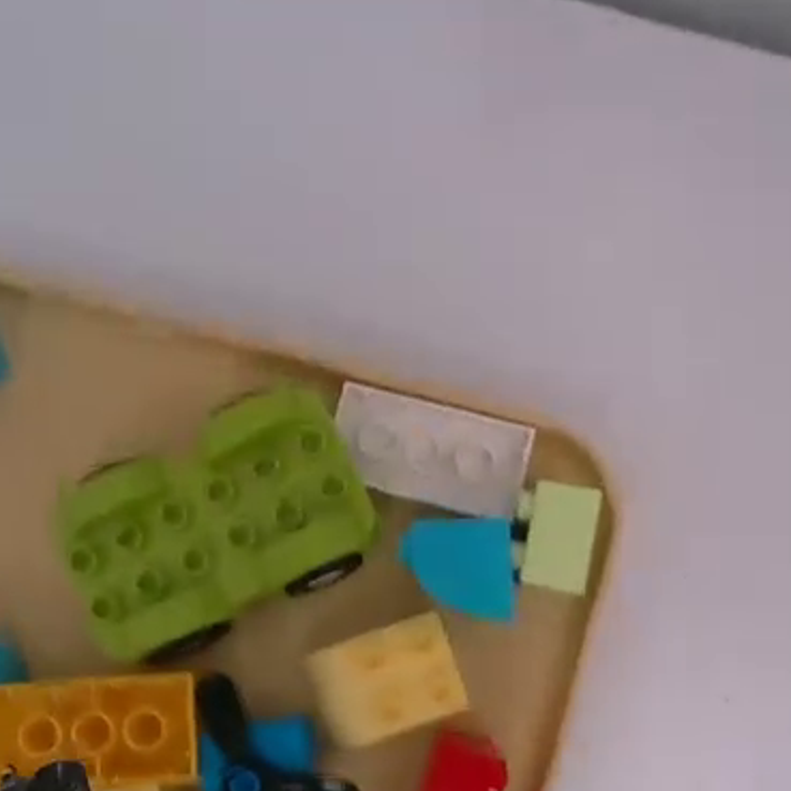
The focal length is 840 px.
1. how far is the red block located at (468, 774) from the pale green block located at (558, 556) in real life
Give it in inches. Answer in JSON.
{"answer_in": 3}
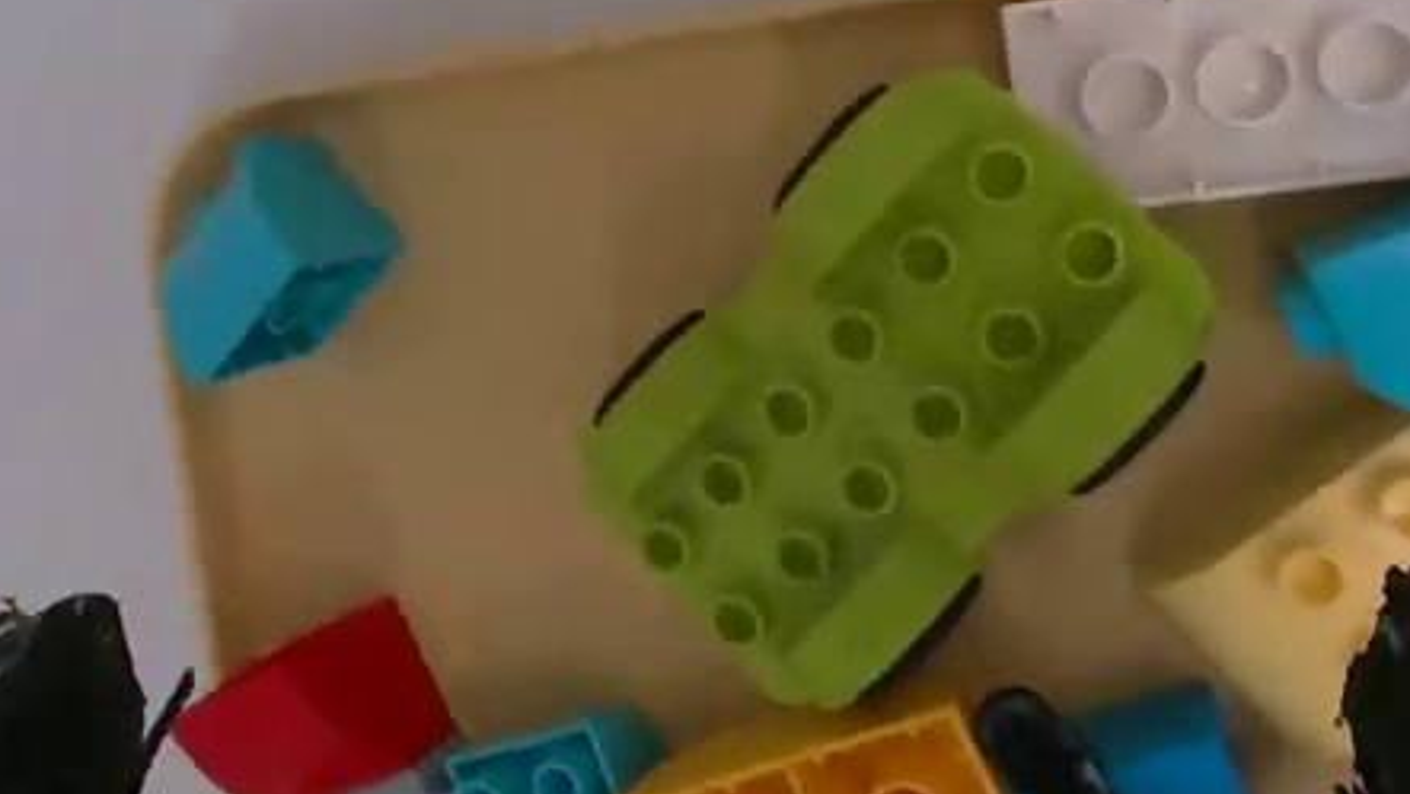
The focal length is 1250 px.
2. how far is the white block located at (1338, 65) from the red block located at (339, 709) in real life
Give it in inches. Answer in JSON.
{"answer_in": 8}
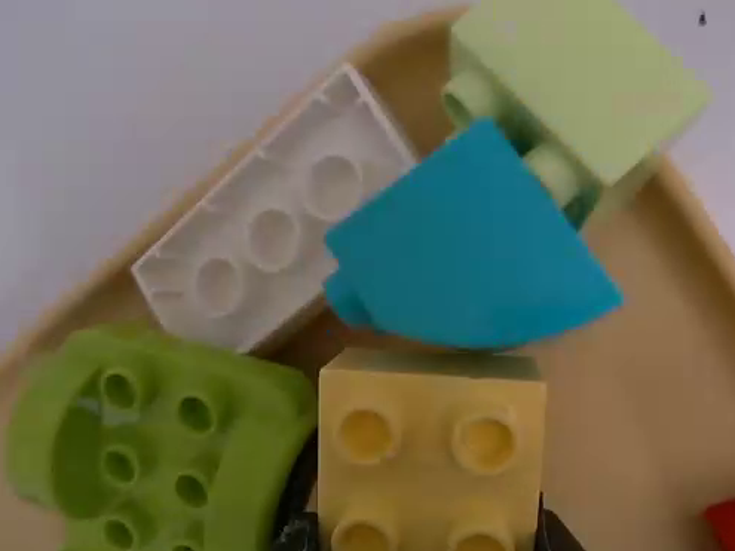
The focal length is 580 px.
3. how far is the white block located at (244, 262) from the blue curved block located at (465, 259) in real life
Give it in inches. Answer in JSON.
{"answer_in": 2}
